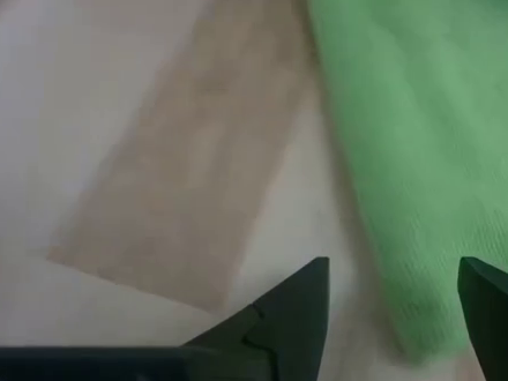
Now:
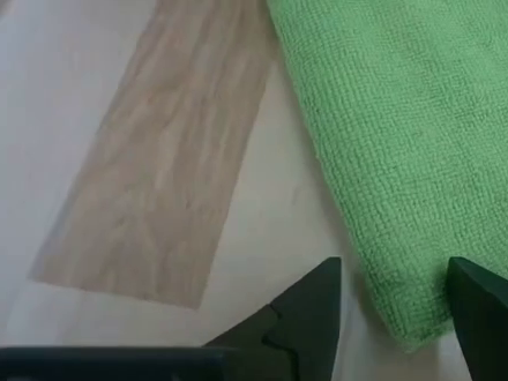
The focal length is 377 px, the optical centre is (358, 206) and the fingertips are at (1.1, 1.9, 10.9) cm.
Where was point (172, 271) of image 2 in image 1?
[196, 270]
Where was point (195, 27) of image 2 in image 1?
[243, 31]
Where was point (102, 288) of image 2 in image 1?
[119, 277]
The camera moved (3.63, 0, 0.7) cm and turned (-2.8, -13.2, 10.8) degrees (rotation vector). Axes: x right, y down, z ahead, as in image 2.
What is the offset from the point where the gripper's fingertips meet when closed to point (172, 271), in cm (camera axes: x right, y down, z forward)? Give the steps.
In image 1: (196, 270)
Lens distortion: small
With the camera's turn undone = (196, 270) rotated by (2.8, 13.2, -10.8) degrees = (303, 267)
Shift in x = 303 - 172 = 131 px
Pixels from centre = 303 - 358 = -55 px
Depth = (focal length · move right - pixels from centre · move ahead) / shift = (377 · 3.63 - (-55) · 0.7) / 131 = (1368.51 - (-38.5)) / 131 = 1407.01 / 131 = 10.7 cm
Right of the camera = (x - centre x) · depth / focal length = (172 - 358) · 10.7 / 377 = -5.3 cm
Down from the camera = (y - centre y) · depth / focal length = (271 - 206) · 10.7 / 377 = 1.8 cm
From the fingertips = (right, down, depth) - fingertips = (-5.3, 1.8, 10.7) - (1.1, 1.9, 10.9) = (-6.4, -0.1, -0.2) cm
If I closed now, would that point be between the fingertips? no
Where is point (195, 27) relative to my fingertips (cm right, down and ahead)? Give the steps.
In image 1: (243, 31)
Lens distortion: small
With the camera's turn undone = (243, 31) rotated by (2.8, 13.2, -10.8) degrees = (300, 34)
Shift in x = 300 - 195 = 105 px
Pixels from centre = 300 - 358 = -58 px
Depth = (focal length · move right - pixels from centre · move ahead) / shift = (377 · 3.63 - (-58) · 0.7) / 105 = (1368.51 - (-40.6)) / 105 = 1409.11 / 105 = 13.4 cm
Right of the camera = (x - centre x) · depth / focal length = (195 - 358) · 13.4 / 377 = -5.8 cm
Down from the camera = (y - centre y) · depth / focal length = (27 - 206) · 13.4 / 377 = -6.4 cm
From the fingertips = (right, down, depth) - fingertips = (-5.8, -6.4, 13.4) - (1.1, 1.9, 10.9) = (-6.9, -8.3, 2.5) cm
If I closed now, would that point be between the fingertips? no
